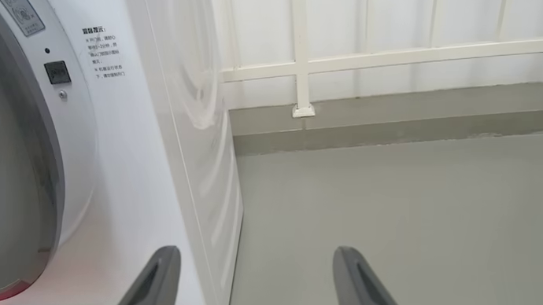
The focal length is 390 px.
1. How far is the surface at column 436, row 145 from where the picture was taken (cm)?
Roughly 130.0 cm.
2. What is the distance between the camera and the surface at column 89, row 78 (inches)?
Roughly 15.9 in.
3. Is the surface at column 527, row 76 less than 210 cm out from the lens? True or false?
True.
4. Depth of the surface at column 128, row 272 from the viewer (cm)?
Roughly 51.3 cm.
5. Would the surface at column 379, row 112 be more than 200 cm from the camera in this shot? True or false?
False.
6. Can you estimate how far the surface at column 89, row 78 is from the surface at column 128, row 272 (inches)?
Roughly 10.5 in.
